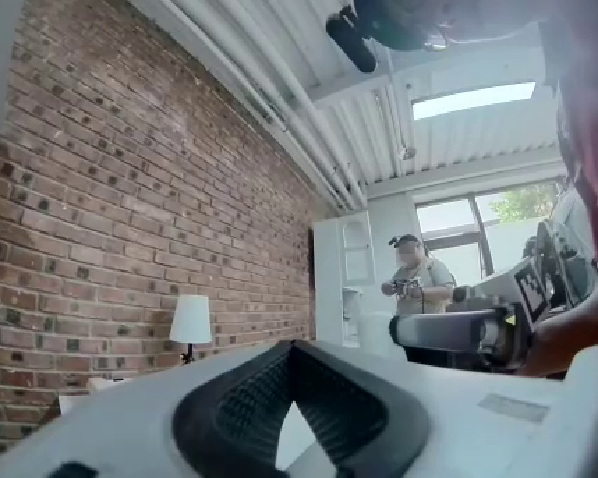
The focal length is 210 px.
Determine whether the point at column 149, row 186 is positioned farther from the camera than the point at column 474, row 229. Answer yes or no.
No
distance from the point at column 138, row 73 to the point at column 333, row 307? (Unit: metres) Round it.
Around 2.1 m, point to point.
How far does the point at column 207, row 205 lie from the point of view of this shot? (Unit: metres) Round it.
Depth: 1.0 m.
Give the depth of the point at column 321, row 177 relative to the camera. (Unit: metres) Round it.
2.4 m.
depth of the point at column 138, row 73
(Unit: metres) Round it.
Looks like 0.7 m.
